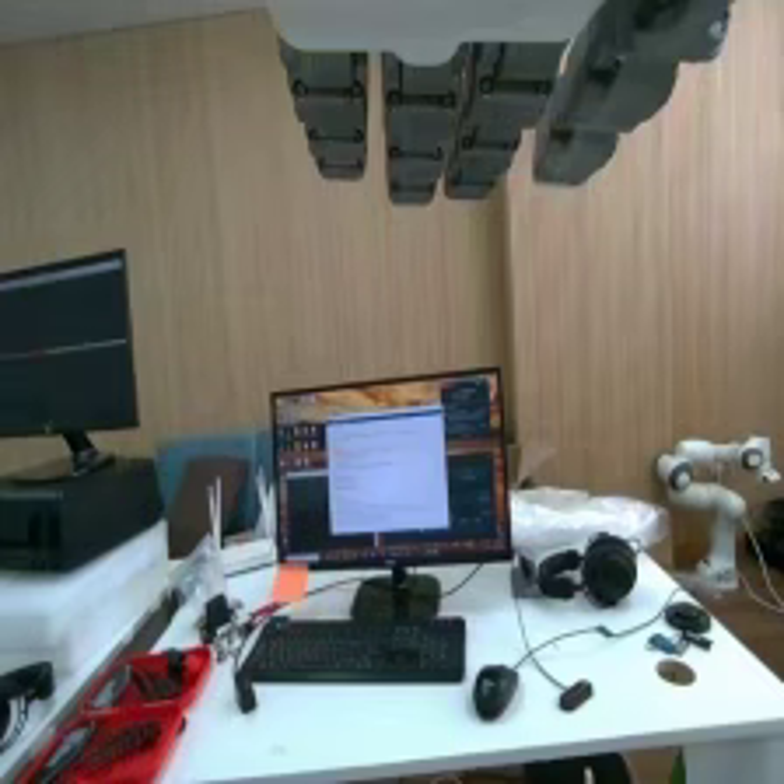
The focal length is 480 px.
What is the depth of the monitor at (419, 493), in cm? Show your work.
Physical size ≈ 51.0 cm
Edges: (279, 502), (506, 489)
Size in the image = √((506 − 279)² + (502 − 489)²) = 227 px
Distance from the camera = focal length × physical size / size in the image = 480 × 51.0 / 227 = 107.8 cm
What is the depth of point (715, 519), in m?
2.35
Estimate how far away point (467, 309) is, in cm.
262.6
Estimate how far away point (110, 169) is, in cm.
260.8
